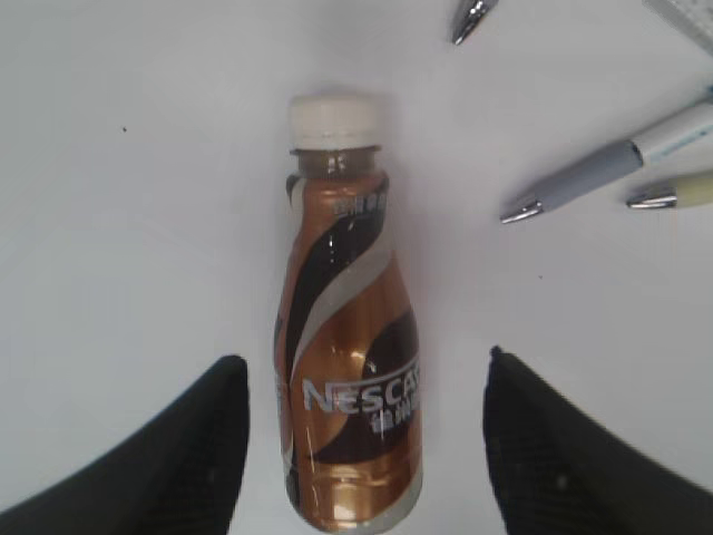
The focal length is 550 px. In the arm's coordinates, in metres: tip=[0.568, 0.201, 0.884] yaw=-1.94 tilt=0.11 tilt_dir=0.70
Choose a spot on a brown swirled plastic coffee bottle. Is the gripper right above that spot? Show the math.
Brown swirled plastic coffee bottle: at (345, 331)
Where the gripper would land: (386, 268)
Offset right in the picture ≈ -0.014 m
Offset up in the picture ≈ -0.020 m
Picture right, in the arm's axes = (cos(yaw), sin(yaw)) = (cos(-1.94), sin(-1.94)) = (-0.361, -0.933)
Picture up, in the arm's axes = (-sin(yaw), cos(yaw)) = (0.933, -0.361)
Move = offset right * picture right + offset up * picture up = -0.014 * (-0.361, -0.933) + (-0.020) * (0.933, -0.361) = (-0.014, 0.020) m
New position = tip + move = (0.568, 0.201) + (-0.014, 0.020) = (0.554, 0.221) m
Length of the move = sqrt((-0.014)^2 + 0.020^2) = 0.024 m
Lined up (within 0.02 m)? 0.024 >= 0.02, so no
